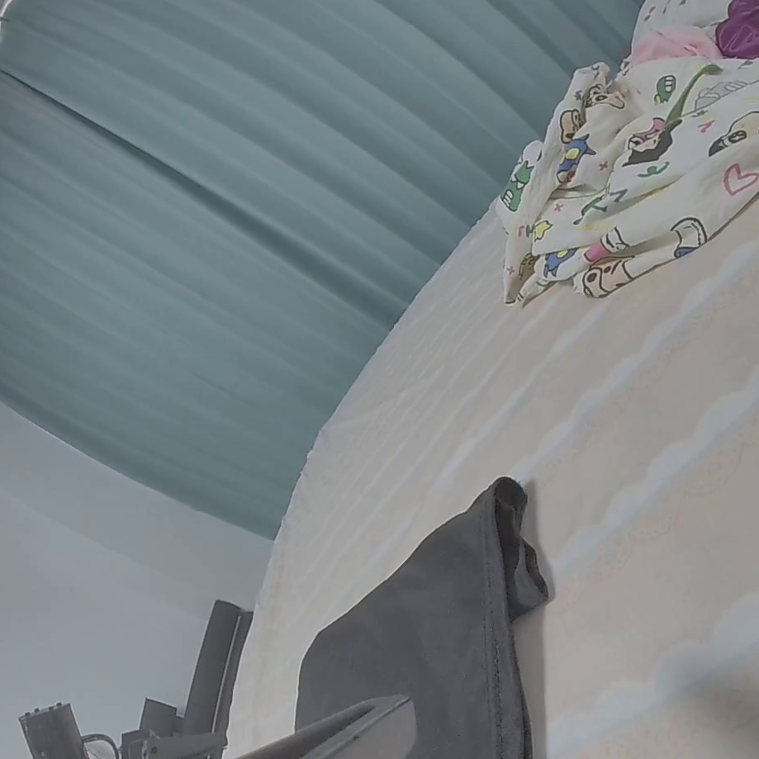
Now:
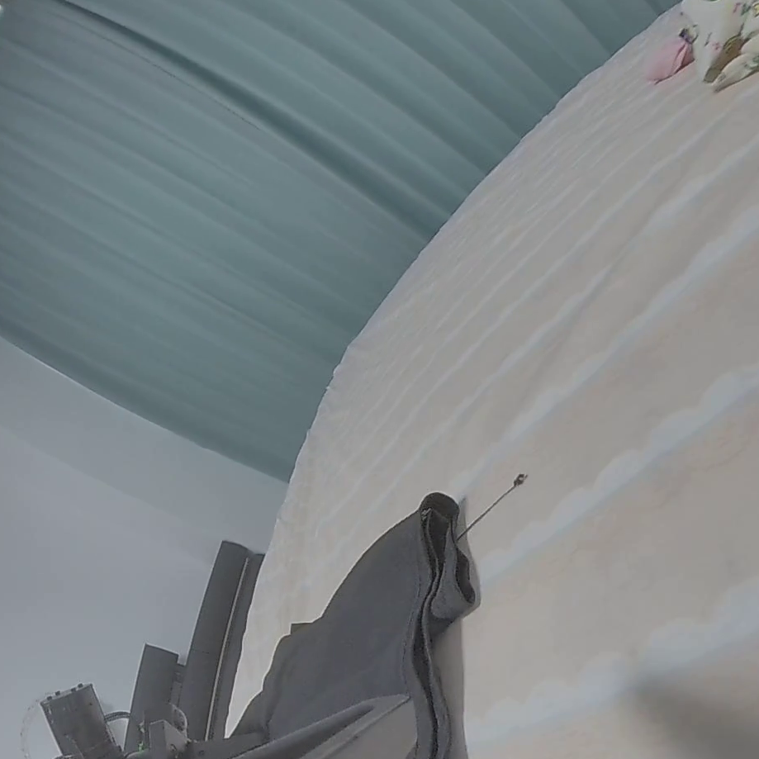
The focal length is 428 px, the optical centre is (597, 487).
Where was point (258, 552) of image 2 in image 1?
[248, 610]
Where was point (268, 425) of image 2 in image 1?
[255, 492]
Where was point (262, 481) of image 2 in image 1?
[253, 541]
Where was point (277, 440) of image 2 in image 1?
[265, 503]
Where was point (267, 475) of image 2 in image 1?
[257, 535]
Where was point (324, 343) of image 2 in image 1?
[303, 419]
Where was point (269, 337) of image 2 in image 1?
[252, 413]
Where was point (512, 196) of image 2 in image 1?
[422, 339]
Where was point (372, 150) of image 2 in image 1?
[333, 246]
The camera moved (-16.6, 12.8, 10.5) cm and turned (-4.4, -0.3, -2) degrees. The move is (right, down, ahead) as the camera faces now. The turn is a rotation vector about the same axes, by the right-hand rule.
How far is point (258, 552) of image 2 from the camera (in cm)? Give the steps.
Match in image 1: (248, 610)
Lens distortion: too large to triangulate
Estimated depth ≈ 187.7 cm
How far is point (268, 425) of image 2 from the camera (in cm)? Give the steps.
Match in image 1: (255, 492)
Lens distortion: too large to triangulate
Estimated depth ≈ 188.6 cm
